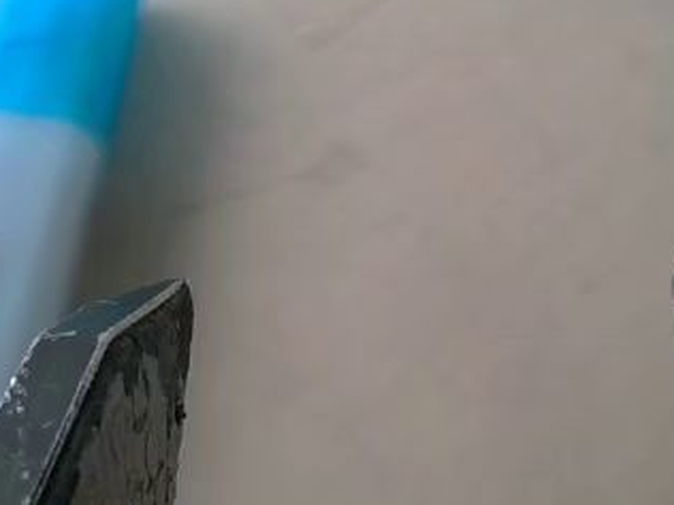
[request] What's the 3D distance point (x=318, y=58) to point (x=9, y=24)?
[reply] About 0.05 metres.
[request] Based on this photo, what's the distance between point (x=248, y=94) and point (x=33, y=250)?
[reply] My estimate is 0.05 metres.
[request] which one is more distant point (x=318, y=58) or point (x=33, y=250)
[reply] Farther: point (x=318, y=58)
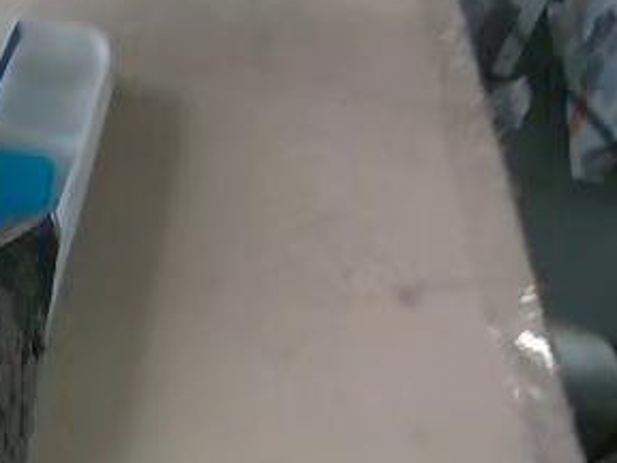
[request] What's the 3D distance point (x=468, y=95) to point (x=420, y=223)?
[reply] About 0.09 metres.
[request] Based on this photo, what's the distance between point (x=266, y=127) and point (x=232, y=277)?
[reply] My estimate is 0.07 metres.
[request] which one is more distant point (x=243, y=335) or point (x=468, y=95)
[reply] Farther: point (x=468, y=95)
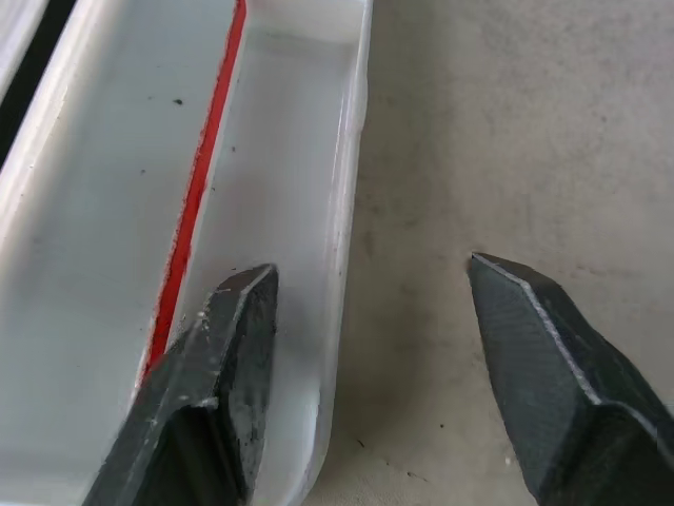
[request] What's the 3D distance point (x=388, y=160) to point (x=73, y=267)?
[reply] About 0.09 metres.
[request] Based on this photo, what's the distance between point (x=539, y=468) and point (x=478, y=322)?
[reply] My estimate is 0.04 metres.
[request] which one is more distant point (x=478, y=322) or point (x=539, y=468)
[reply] Farther: point (x=478, y=322)
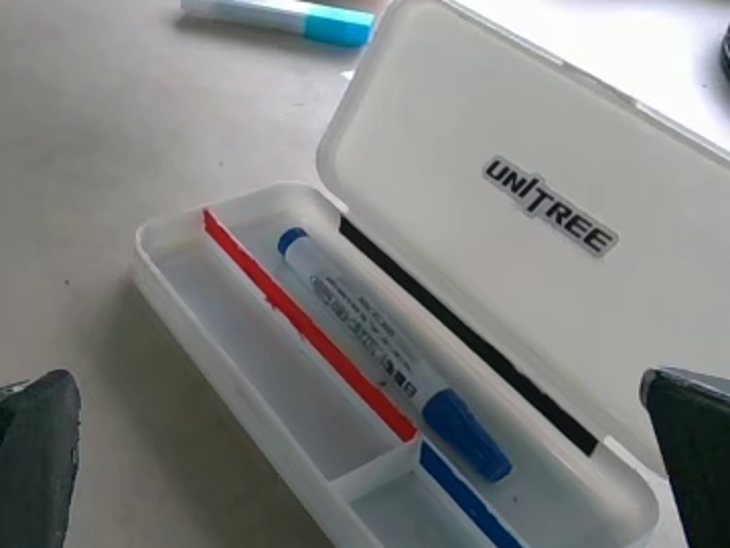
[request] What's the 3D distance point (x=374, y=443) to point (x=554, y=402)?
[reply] About 0.06 metres.
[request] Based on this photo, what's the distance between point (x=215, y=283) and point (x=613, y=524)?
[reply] My estimate is 0.16 metres.
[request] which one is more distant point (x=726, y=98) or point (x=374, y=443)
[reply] Farther: point (x=726, y=98)
